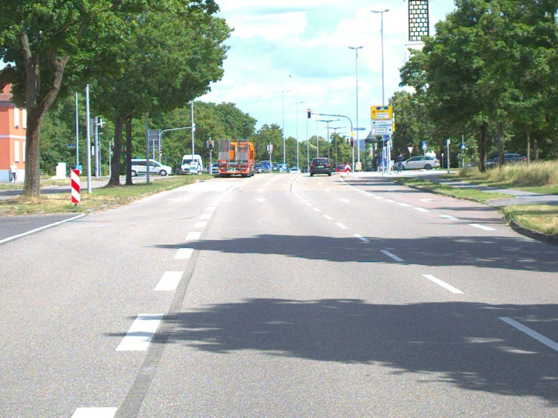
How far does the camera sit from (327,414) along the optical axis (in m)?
9.64

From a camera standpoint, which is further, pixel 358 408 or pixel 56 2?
pixel 56 2

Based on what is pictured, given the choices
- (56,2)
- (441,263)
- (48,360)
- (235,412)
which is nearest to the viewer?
(235,412)

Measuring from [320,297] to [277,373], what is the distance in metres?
6.67

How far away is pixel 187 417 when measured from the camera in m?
9.40

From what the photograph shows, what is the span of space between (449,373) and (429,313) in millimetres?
4761

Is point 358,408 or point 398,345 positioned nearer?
point 358,408

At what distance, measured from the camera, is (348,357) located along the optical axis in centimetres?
1254

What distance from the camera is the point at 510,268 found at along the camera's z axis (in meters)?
23.4

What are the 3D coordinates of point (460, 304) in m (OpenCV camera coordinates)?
(2.08, 1.09, 17.54)

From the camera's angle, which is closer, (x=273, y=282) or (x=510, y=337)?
(x=510, y=337)

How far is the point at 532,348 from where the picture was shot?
13.4m

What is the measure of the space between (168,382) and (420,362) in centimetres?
224

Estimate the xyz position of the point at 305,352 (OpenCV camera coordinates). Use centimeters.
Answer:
(23, 121, 1291)

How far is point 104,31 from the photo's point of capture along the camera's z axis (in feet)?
156

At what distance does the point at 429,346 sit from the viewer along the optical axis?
13.4 meters

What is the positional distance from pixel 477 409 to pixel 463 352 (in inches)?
119

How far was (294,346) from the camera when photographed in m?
13.3

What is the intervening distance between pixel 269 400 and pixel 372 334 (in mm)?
4228

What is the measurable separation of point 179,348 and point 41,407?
3.31m

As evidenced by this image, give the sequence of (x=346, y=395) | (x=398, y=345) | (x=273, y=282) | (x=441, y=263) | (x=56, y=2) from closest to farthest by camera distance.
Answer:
(x=346, y=395) < (x=398, y=345) < (x=273, y=282) < (x=441, y=263) < (x=56, y=2)

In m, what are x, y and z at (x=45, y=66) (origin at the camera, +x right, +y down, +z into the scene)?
(-8.05, -4.91, 52.38)

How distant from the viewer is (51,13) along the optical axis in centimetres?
4638
